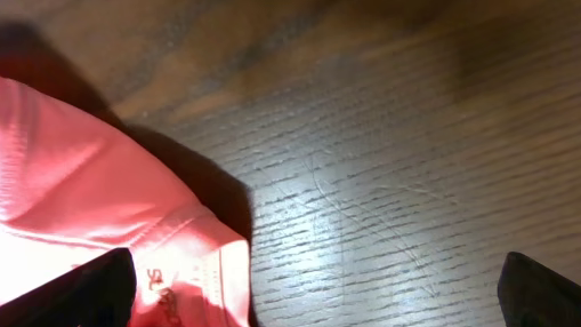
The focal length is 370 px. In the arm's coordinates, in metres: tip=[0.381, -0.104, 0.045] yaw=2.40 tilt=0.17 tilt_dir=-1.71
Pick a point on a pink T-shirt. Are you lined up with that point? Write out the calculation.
Pink T-shirt: pixel (66, 196)
Spot straight below the gripper: (330, 193)
Gap right in the picture: about -0.090 m
Gap up in the picture: about 0.006 m
Picture right, in the arm's axes = (cos(yaw), sin(yaw)) = (cos(2.40), sin(2.40)) = (-0.737, 0.675)
Picture up, in the arm's axes = (-sin(yaw), cos(yaw)) = (-0.675, -0.737)
Move = gap right * picture right + gap up * picture up = -0.090 * (-0.737, 0.675) + 0.006 * (-0.675, -0.737) = (0.062, -0.065) m
Target = tip + move = (0.381, -0.104) + (0.062, -0.065) = (0.443, -0.169) m
Length of the move = sqrt(0.062^2 + (-0.065)^2) = 0.090 m
Lined up (within 0.02 m)? 0.090 >= 0.02, so no
